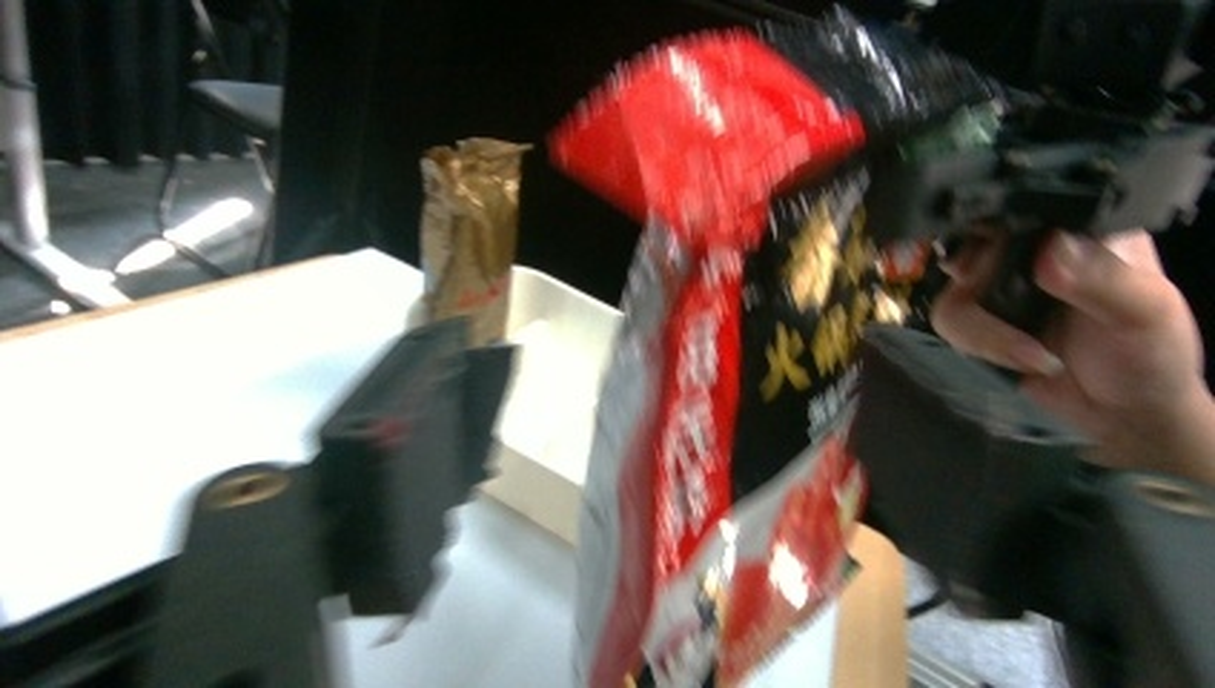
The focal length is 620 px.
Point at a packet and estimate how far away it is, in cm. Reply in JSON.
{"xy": [471, 173], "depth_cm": 35.3}
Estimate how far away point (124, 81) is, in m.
1.92
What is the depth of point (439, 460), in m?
0.08
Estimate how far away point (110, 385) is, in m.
0.36
